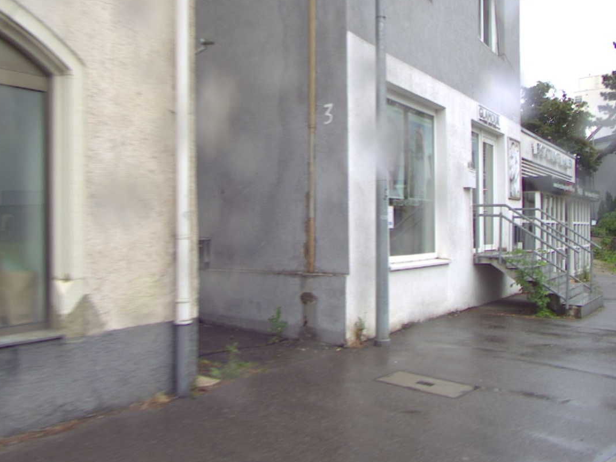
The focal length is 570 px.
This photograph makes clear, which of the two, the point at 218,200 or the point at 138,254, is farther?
the point at 218,200

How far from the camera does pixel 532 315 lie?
9.40m

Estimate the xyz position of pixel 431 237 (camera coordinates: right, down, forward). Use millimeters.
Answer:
(2008, 97, 9531)

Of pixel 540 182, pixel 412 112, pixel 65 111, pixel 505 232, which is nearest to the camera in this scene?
pixel 65 111

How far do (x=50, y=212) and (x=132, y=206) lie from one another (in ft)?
1.99

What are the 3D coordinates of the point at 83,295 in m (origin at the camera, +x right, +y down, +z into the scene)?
(-1.63, 0.45, 4.04)

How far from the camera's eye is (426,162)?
363 inches

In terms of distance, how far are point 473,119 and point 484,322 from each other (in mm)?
3948

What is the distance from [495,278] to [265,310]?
584cm

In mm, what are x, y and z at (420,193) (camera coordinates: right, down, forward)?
(1732, -557, 8989)

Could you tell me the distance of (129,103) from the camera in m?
4.35

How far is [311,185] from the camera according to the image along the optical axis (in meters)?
7.00

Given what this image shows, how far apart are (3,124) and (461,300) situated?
7717 millimetres

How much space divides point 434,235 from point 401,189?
0.93m

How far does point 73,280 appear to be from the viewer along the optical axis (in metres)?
3.98

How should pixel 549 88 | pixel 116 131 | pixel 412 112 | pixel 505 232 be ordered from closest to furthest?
pixel 116 131
pixel 412 112
pixel 505 232
pixel 549 88

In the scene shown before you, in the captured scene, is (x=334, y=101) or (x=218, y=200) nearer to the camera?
(x=334, y=101)

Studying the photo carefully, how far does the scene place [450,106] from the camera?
945 centimetres

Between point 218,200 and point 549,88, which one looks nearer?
point 218,200

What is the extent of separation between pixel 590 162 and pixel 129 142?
44.5m

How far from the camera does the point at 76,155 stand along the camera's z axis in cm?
401

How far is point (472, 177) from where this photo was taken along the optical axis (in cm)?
996

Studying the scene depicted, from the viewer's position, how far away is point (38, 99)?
4097mm
